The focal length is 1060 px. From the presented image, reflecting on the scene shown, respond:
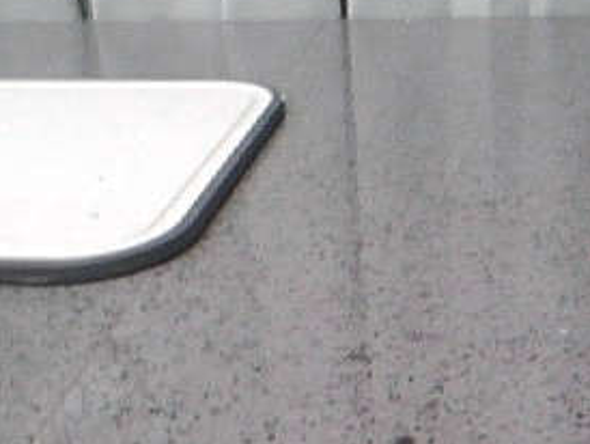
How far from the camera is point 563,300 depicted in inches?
13.78

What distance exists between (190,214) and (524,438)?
0.186 m

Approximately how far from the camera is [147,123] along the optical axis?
1.781ft

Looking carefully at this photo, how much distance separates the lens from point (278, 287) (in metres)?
0.374

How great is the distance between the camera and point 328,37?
71.8cm

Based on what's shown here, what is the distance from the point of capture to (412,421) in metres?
0.292

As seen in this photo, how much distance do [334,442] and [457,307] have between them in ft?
0.283

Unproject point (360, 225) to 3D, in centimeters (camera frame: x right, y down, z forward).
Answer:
(2.6, 0.1, 42.1)

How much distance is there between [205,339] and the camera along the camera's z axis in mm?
343

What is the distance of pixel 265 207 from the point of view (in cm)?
44.5

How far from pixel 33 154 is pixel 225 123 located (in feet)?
0.303

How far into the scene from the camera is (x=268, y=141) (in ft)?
1.728

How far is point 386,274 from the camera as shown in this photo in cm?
37.9

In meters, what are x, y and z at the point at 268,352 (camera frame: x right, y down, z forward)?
(-0.008, 0.041, 0.333)

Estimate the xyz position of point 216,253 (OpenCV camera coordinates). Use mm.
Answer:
(-30, 12, 405)
